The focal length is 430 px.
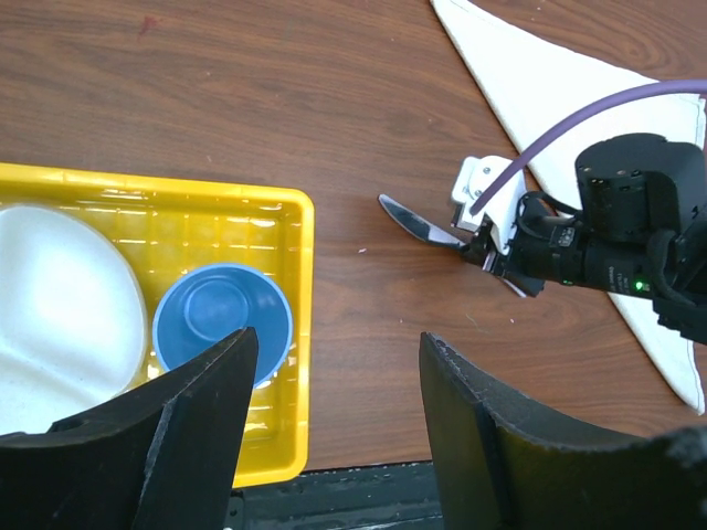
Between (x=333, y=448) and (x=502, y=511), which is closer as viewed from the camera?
(x=502, y=511)

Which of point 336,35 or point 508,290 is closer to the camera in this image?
point 336,35

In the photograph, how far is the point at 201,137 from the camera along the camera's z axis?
0.394 m

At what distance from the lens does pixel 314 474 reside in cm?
43.5

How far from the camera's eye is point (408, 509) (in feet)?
1.544

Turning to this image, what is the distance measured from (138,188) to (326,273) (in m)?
0.189

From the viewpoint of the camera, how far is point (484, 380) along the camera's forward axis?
0.326 ft

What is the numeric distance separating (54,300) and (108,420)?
327 mm

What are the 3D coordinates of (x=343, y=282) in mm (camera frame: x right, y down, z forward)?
(-18, 14, 445)

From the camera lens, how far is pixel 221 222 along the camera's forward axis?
0.398m

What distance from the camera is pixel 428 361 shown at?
0.428 feet

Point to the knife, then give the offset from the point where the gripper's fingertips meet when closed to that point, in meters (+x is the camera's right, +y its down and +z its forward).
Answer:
(414, 221), offset (0.065, -0.074, 0.305)

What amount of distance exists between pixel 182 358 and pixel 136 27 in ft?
0.964

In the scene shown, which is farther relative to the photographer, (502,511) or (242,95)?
(242,95)

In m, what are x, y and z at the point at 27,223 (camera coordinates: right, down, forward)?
(-0.248, -0.033, 0.316)

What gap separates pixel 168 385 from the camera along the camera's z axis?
0.307 feet

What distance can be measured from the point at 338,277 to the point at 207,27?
0.267 metres

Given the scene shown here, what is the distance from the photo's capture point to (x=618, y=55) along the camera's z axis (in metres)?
0.591

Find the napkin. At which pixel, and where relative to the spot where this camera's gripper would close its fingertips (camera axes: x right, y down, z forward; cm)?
(530, 83), offset (22.0, -25.6, 38.5)

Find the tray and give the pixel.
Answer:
[289,366]
